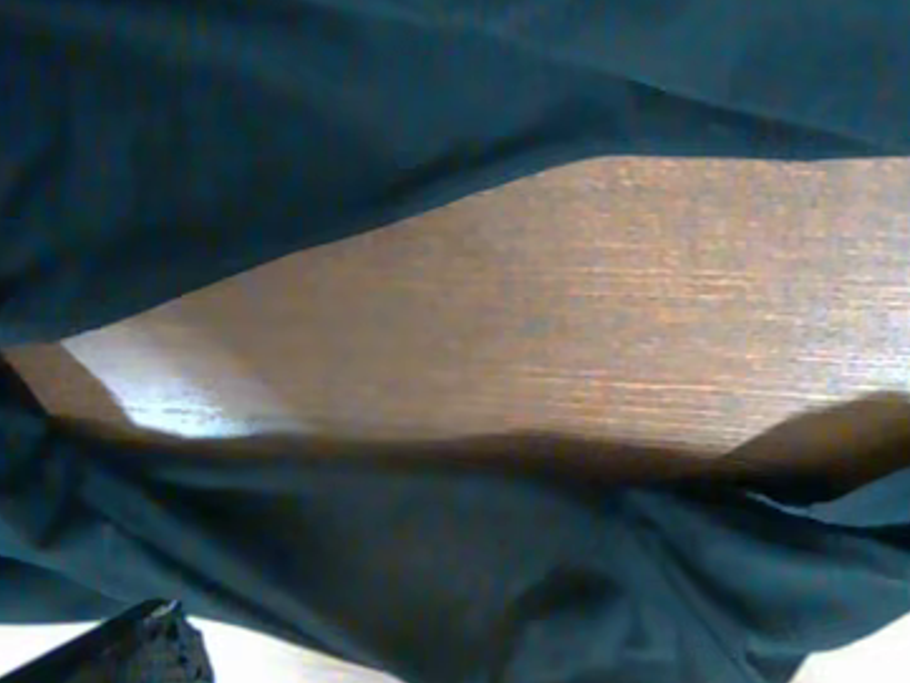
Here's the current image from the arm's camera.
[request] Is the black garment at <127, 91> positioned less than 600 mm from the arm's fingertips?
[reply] Yes
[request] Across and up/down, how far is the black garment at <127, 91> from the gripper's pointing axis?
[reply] Left: 152 mm, up: 35 mm
